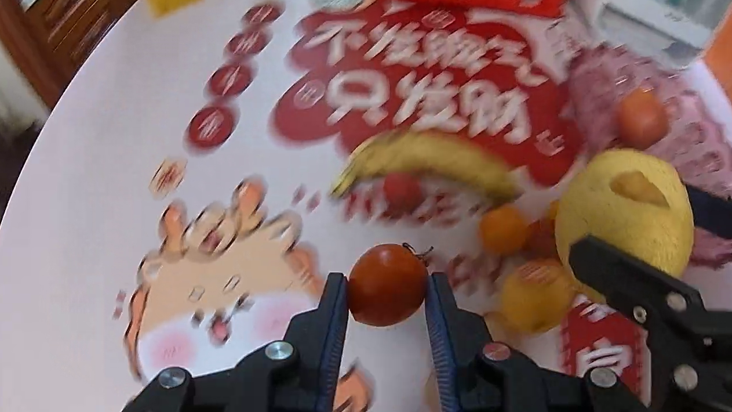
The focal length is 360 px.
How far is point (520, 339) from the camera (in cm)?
24.6
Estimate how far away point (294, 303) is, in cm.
25.3
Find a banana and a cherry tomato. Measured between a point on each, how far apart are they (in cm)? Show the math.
Banana: pixel (429, 161), depth ≈ 28.5 cm
Cherry tomato: pixel (386, 285), depth ≈ 11.7 cm
Gap across the image ≈ 6.9 cm
Depth gap = 28.5 − 11.7 = 16.8 cm
Straight-line distance = √(gap across the image² + depth gap²) = √(6.9² + 16.8²) = 18.2 cm
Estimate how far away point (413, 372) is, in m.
0.23
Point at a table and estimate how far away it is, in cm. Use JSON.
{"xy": [93, 161], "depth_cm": 30.5}
